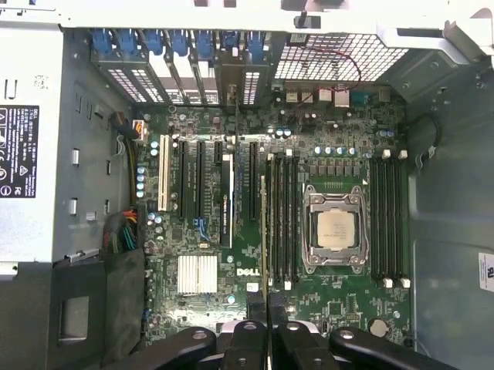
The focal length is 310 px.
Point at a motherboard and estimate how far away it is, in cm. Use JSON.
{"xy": [279, 198], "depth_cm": 35.8}
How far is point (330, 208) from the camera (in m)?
0.354
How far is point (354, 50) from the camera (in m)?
0.268
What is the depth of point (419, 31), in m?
0.237
